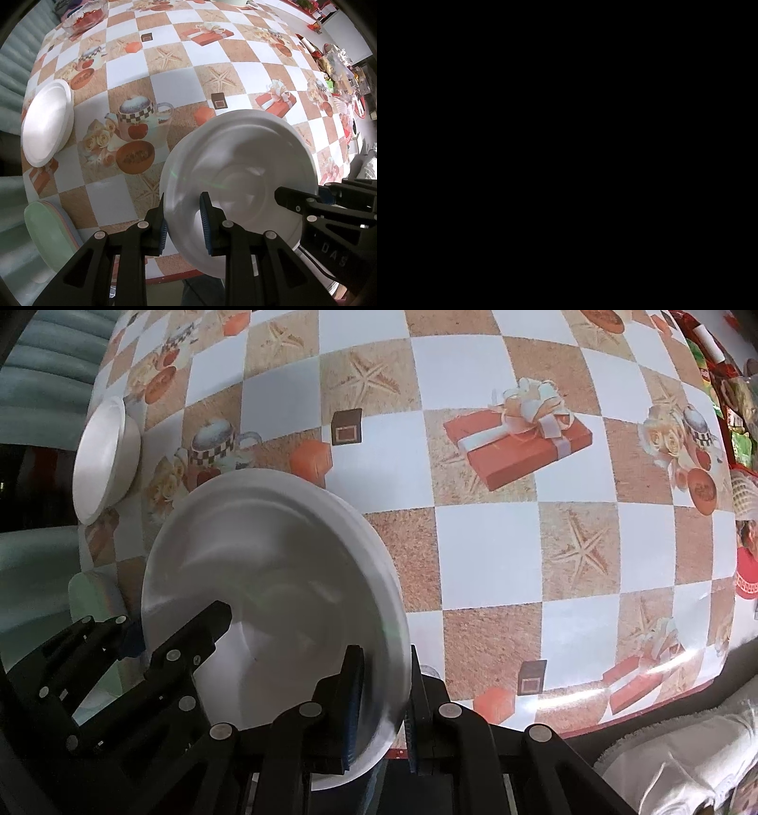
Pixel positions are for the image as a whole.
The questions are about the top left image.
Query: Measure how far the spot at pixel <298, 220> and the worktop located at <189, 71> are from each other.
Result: Approx. 0.235 m
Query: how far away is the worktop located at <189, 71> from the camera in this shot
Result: Approx. 0.182 m
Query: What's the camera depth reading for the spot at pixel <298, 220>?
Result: Approx. 0.106 m
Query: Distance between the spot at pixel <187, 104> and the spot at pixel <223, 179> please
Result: Approx. 0.108 m
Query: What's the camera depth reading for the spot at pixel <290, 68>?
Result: Approx. 0.199 m
